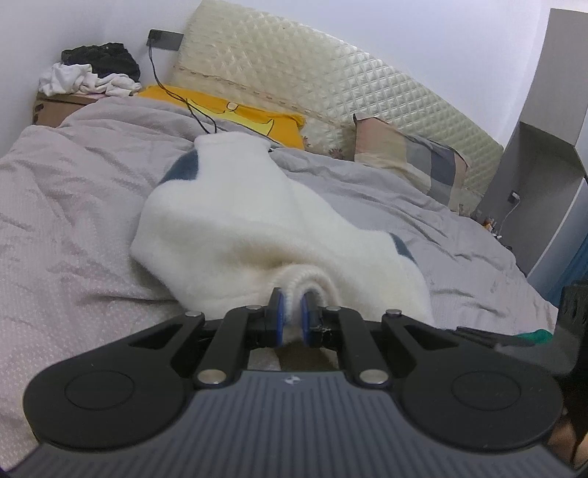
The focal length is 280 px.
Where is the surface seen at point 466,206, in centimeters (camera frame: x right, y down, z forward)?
(105.3, -15.7, 147.0)

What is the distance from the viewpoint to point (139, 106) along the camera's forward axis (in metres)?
0.644

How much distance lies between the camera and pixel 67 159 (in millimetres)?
354

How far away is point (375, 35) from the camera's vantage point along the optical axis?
1033 millimetres

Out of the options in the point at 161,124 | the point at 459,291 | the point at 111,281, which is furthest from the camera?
the point at 161,124

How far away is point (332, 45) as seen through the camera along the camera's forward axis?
3.323 ft

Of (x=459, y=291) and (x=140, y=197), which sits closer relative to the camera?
(x=140, y=197)

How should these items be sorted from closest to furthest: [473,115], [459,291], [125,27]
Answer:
[459,291] < [125,27] < [473,115]

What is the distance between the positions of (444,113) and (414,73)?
257 millimetres

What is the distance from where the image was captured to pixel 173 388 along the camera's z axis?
2.06 inches

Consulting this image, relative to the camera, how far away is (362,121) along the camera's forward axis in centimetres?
110.3

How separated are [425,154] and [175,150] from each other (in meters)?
1.089

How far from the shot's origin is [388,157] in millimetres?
1101

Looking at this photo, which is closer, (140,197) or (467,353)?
(467,353)

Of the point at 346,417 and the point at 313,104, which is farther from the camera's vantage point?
the point at 313,104

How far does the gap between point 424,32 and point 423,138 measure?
59.3 cm

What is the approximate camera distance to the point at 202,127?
2.272 ft

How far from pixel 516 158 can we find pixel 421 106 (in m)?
0.913

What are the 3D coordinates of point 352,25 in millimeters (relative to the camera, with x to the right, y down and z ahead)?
(267, -961, 1003)

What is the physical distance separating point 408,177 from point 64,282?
3.969 ft

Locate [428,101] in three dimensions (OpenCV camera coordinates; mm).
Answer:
(659, -648, 1154)

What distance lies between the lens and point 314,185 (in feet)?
2.419

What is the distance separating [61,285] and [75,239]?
0.258 ft
